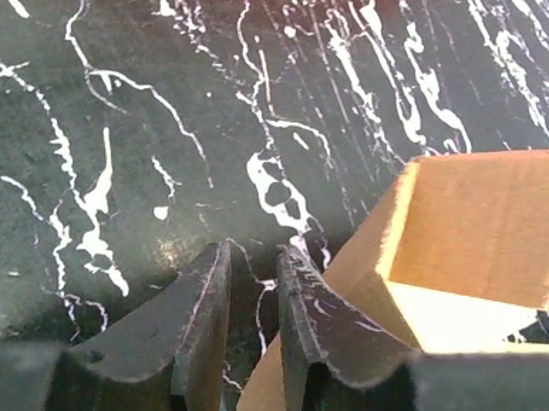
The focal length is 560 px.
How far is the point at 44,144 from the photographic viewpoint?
0.643 ft

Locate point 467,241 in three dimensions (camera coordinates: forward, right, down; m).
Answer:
(0.145, 0.050, 0.009)

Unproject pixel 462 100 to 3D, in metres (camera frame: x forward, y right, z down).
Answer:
(0.394, 0.133, -0.075)

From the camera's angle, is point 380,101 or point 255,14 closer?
point 255,14

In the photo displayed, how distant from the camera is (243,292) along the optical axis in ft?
0.76

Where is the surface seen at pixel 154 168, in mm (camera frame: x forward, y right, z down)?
(222, -48, -15)

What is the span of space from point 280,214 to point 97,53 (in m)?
0.11

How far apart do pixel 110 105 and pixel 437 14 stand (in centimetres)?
28.5

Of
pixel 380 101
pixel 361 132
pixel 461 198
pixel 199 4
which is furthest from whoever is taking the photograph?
pixel 380 101

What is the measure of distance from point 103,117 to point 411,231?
0.415 feet

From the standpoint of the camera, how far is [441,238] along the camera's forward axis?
15.1cm

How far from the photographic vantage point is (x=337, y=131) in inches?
11.78

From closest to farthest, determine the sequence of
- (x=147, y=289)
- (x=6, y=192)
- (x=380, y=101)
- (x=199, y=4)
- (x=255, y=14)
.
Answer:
(x=6, y=192)
(x=147, y=289)
(x=199, y=4)
(x=255, y=14)
(x=380, y=101)

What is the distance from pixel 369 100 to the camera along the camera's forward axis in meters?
0.33

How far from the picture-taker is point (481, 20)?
1.487 feet

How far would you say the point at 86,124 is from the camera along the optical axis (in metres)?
0.21

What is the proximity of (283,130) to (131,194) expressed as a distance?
9.2 cm

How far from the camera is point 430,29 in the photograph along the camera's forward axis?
1.296ft

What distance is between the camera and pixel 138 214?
0.695ft

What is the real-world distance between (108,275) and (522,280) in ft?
0.44

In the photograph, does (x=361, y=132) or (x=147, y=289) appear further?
(x=361, y=132)

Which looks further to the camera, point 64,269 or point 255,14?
point 255,14

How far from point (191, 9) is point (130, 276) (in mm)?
132
